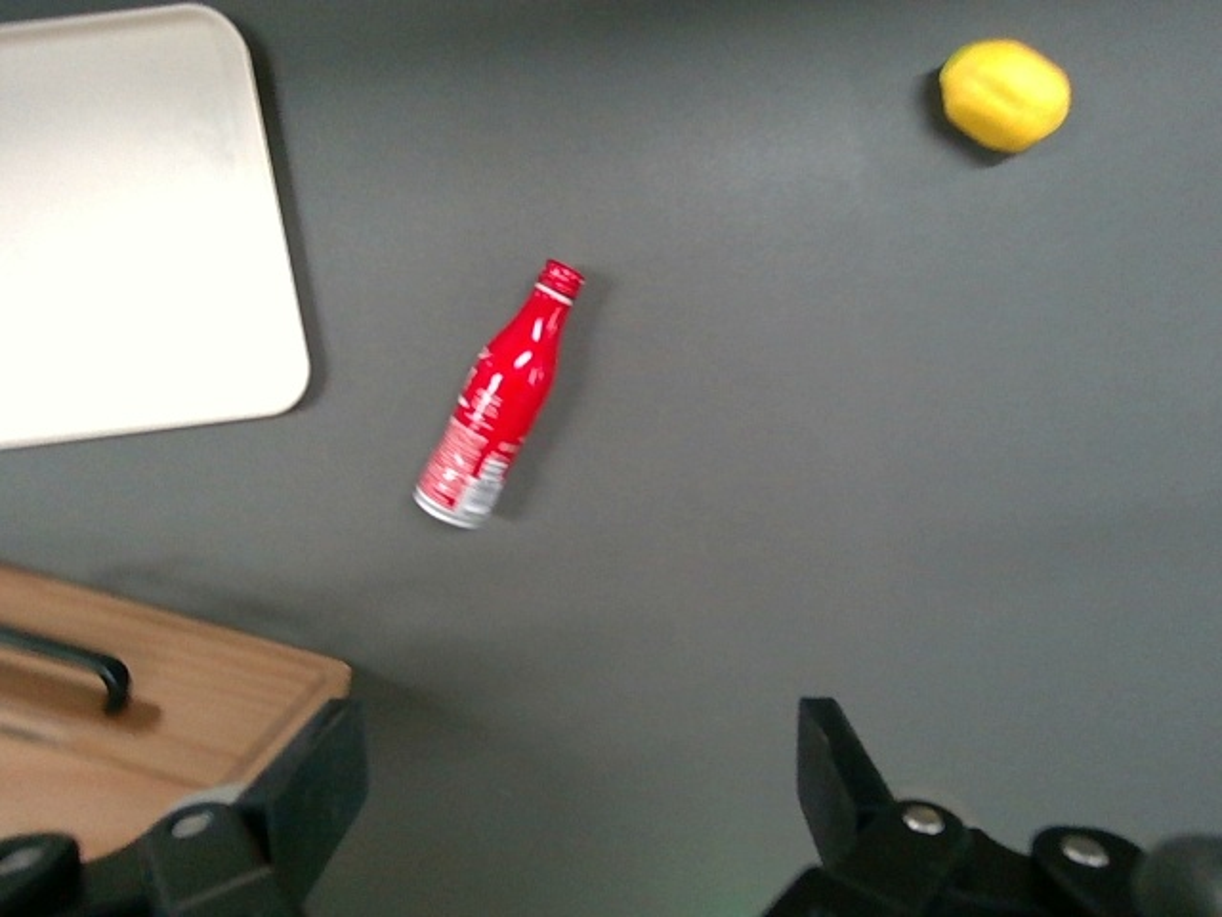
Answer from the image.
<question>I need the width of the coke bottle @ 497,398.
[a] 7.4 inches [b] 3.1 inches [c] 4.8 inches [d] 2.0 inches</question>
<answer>d</answer>
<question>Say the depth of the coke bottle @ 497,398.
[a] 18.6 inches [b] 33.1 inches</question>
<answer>a</answer>
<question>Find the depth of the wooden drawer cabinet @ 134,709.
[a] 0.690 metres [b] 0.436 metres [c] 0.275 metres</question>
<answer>b</answer>
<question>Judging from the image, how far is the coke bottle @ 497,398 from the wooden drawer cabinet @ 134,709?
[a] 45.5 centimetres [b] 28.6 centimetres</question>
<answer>b</answer>
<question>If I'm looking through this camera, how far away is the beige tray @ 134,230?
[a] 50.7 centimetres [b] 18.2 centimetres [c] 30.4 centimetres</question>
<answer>a</answer>
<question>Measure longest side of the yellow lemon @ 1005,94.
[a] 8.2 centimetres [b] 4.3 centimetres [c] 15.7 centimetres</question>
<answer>a</answer>
